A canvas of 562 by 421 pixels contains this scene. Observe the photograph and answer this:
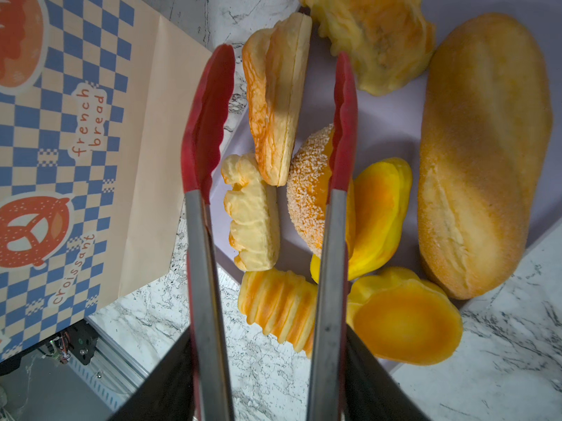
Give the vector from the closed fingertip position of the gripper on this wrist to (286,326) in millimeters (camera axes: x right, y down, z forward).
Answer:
(10, 55, 132)

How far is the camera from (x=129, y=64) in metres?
0.180

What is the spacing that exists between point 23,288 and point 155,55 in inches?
7.97

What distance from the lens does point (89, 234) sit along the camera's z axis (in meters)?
0.201

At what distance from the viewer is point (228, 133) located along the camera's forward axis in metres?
0.272

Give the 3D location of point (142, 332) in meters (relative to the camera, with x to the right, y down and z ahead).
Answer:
(-0.220, 0.181, 0.370)

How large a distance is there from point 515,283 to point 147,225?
35.7cm

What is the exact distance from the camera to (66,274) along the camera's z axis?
0.641ft

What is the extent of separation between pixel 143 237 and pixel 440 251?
0.285 meters

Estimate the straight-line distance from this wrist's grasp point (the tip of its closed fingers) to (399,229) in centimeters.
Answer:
14.2

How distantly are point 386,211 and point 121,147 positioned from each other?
23.0 cm

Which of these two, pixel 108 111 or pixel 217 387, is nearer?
pixel 217 387

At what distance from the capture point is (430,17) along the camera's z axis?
19.8 centimetres

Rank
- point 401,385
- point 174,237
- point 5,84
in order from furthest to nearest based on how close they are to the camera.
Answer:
1. point 174,237
2. point 401,385
3. point 5,84

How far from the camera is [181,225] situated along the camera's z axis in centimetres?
31.6

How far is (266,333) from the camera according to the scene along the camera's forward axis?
0.237 metres

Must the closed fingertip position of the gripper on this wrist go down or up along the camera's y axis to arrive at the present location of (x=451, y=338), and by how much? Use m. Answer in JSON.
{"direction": "down", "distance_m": 0.046}

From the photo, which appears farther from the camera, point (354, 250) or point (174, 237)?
point (174, 237)

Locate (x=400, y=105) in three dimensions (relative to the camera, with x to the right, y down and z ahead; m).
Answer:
(0.107, -0.089, 0.214)

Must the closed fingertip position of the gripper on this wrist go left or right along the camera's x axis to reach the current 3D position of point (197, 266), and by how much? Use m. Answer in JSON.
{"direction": "left", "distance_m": 0.024}

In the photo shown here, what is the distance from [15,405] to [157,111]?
31.04 inches

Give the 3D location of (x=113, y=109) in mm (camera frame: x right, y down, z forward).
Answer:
(-136, -77, 182)

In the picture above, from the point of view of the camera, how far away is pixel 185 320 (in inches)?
13.29

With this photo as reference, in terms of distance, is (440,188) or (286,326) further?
(286,326)

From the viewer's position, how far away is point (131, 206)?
0.232m

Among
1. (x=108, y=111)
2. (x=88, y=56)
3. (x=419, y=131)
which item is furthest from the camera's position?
(x=419, y=131)

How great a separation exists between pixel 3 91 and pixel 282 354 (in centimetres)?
32.5
